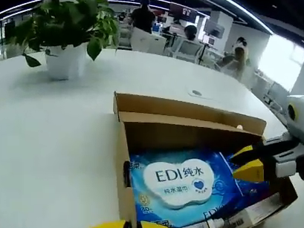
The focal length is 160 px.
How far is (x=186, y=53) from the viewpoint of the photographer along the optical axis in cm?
254.1

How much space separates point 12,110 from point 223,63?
3034mm

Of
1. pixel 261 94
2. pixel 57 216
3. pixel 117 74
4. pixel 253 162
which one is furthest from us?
pixel 261 94

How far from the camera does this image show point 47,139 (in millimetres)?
250

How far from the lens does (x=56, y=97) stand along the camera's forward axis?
0.371 meters

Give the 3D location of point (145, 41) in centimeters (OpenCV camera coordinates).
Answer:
(-8.2, -130.8, 257.9)

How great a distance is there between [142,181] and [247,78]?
14.702ft

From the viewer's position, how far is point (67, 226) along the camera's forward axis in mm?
138

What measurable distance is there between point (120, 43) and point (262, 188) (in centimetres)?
308.2

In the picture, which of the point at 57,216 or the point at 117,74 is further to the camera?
the point at 117,74

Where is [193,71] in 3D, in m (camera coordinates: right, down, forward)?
(0.246, -0.258, 0.888)

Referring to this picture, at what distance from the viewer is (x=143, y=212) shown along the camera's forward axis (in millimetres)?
148

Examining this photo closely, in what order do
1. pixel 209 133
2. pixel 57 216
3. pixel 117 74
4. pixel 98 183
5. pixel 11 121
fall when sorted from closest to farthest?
pixel 57 216 → pixel 98 183 → pixel 209 133 → pixel 11 121 → pixel 117 74

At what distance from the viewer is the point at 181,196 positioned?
0.178 meters

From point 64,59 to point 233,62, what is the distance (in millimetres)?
2813

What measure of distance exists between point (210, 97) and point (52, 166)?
1.906 ft

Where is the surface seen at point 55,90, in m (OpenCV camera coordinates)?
(-0.283, -0.086, 0.405)

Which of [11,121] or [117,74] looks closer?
[11,121]

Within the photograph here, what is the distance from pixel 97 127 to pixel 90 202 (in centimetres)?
16.3

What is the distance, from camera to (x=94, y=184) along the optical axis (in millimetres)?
203

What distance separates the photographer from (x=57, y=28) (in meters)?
0.317

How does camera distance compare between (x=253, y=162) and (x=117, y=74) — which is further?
(x=117, y=74)

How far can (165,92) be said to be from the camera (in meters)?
0.521
